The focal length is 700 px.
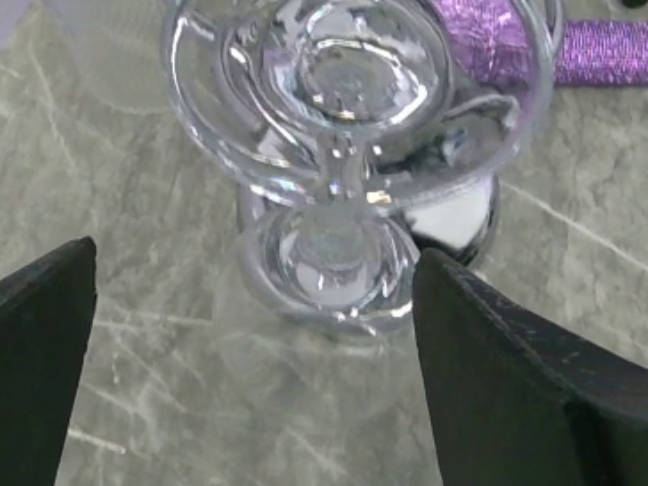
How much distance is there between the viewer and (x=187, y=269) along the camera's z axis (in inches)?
15.30

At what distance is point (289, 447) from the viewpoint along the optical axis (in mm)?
348

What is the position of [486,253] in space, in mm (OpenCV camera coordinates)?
(89, 5, 390)

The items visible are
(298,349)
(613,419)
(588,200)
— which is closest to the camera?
(613,419)

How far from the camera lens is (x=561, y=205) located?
40.2 cm

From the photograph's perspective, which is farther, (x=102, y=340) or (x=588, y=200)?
(x=588, y=200)

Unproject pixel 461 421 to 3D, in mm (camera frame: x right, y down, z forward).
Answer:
(21, 27, 112)

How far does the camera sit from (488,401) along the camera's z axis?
9.8cm

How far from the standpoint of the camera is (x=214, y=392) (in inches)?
14.15

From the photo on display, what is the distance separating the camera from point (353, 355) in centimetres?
36.7

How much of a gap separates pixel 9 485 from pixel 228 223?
11.78 inches

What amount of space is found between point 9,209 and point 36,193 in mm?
18

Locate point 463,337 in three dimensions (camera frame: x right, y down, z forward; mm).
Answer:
(21, 14, 111)

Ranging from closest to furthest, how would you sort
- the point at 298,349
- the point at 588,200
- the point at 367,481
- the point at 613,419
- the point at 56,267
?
the point at 613,419 → the point at 56,267 → the point at 367,481 → the point at 298,349 → the point at 588,200

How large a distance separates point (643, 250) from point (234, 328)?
226 mm

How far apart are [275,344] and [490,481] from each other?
10.88 inches

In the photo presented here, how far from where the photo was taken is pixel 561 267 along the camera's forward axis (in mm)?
386

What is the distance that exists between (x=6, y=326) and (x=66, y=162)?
0.343 m

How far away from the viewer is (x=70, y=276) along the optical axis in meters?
0.132

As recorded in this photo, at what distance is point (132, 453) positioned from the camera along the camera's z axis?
347 millimetres

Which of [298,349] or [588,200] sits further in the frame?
[588,200]

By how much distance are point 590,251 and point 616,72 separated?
0.114m

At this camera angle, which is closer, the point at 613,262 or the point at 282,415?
the point at 282,415
